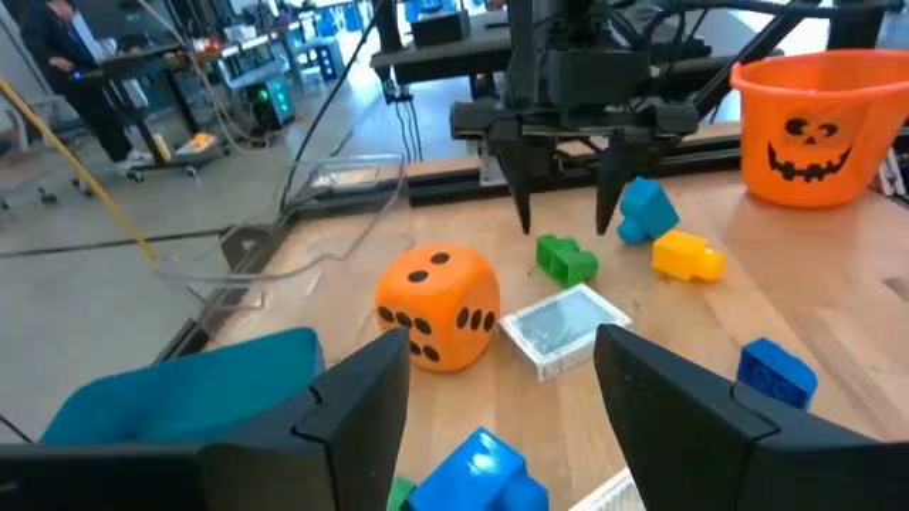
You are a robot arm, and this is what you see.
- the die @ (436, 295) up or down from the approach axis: Down.
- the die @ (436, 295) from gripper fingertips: 0.237 m.
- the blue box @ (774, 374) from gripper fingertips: 0.275 m.
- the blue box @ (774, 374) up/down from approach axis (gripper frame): Down: 0.115 m.
